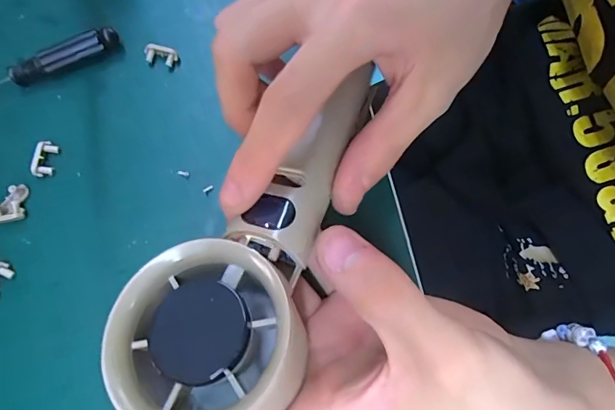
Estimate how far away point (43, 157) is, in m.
0.217
